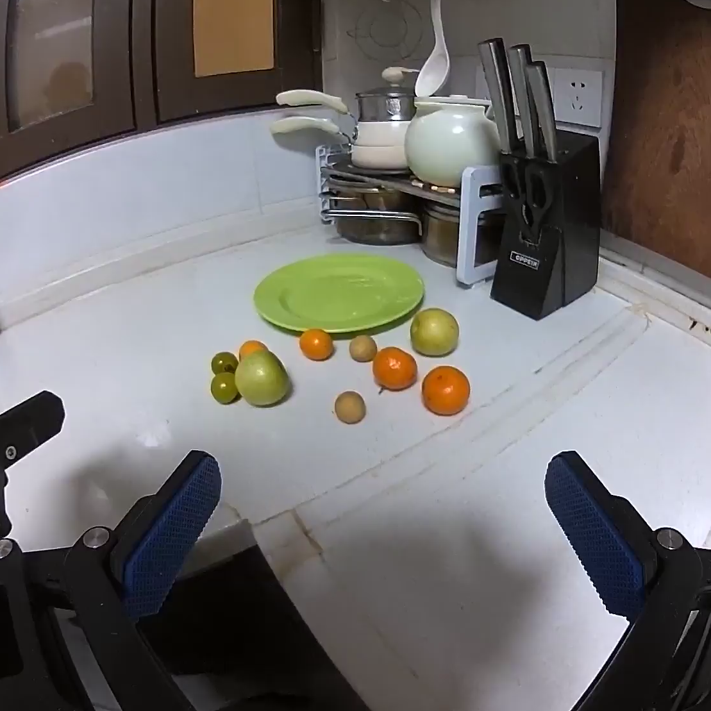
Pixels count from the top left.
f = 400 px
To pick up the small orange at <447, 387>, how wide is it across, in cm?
4.1 centimetres
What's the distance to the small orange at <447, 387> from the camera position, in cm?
32.6 centimetres
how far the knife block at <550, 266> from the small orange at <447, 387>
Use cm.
22.2 centimetres
